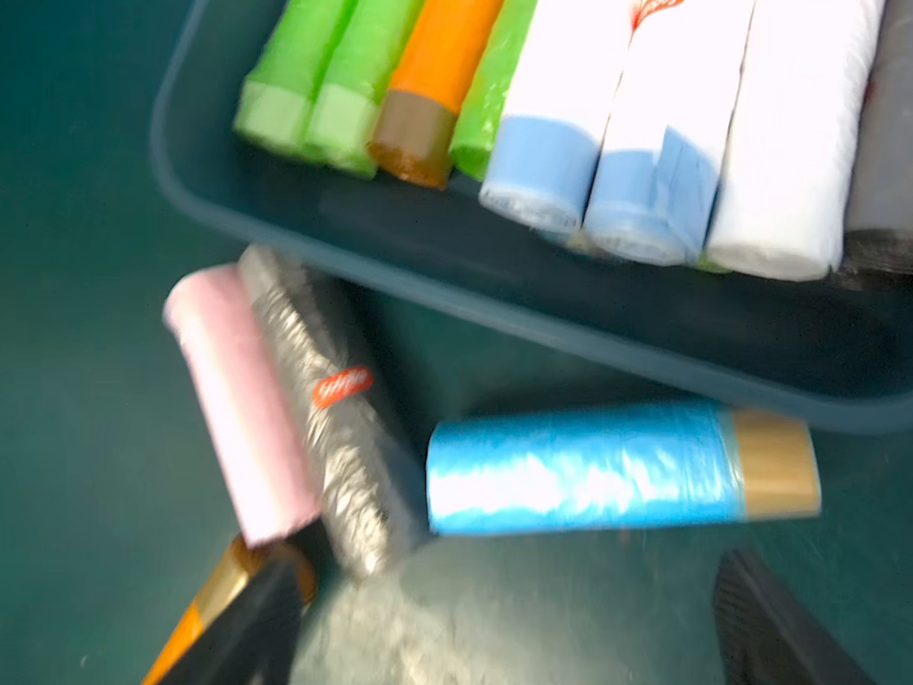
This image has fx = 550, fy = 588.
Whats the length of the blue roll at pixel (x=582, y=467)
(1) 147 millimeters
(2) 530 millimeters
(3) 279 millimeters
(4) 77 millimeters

1

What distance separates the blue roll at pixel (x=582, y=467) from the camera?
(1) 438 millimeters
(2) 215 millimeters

2

